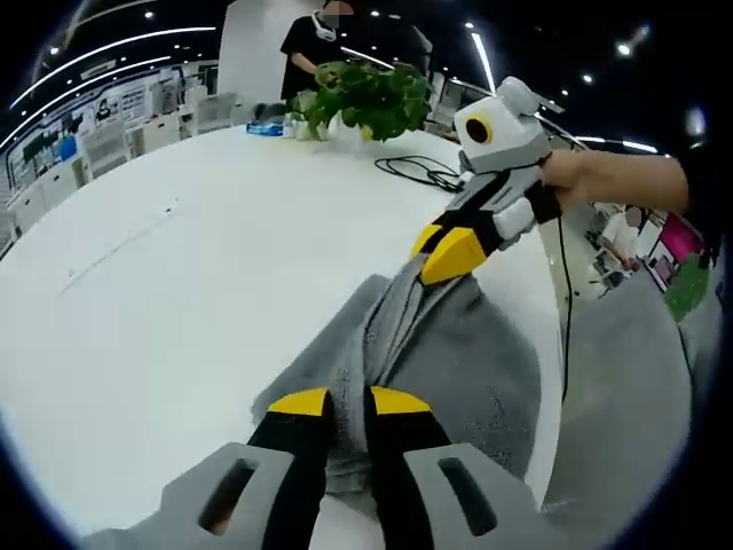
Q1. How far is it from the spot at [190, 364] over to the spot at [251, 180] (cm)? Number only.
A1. 35.5

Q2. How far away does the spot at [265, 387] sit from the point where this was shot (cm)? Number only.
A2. 15.3

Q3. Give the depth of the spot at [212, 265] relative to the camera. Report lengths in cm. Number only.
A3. 22.8

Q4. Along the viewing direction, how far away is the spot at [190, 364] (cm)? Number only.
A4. 14.8

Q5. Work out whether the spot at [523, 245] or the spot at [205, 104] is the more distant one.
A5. spot at [205, 104]

